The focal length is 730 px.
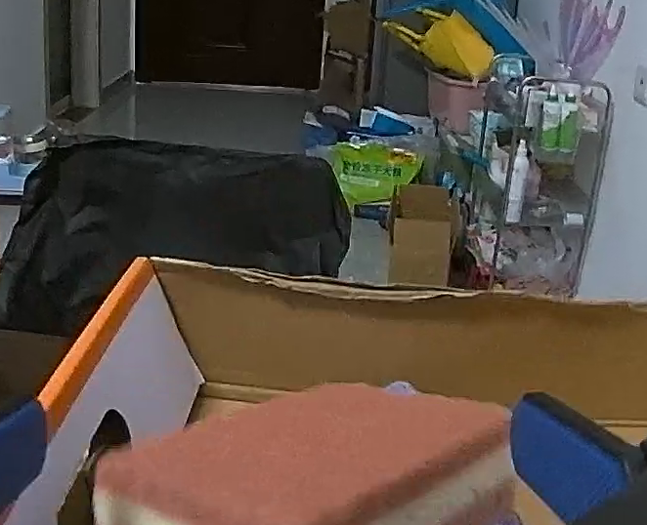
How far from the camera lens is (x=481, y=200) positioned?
2020 millimetres

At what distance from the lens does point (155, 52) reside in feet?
14.410

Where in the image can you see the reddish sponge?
(315, 476)

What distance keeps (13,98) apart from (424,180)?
1685mm

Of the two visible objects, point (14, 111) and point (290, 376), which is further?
point (14, 111)

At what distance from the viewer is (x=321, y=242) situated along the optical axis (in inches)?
40.14

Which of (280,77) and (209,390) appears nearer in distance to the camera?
(209,390)

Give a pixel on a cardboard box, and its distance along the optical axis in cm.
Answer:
(481, 340), 32.1 cm

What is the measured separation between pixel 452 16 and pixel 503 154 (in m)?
0.644

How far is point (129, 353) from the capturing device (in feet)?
0.898

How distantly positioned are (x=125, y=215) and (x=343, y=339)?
791 millimetres

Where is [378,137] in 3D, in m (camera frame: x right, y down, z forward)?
(0.201, -0.452, 2.619)

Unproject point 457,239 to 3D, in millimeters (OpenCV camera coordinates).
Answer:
(392, -65, 2113)

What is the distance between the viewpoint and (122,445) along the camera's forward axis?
0.251 meters

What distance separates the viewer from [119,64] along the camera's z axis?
4.200 metres

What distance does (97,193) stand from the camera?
1062mm

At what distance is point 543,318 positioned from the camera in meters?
0.316

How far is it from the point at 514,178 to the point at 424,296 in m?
1.574

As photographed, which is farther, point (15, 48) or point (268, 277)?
point (15, 48)
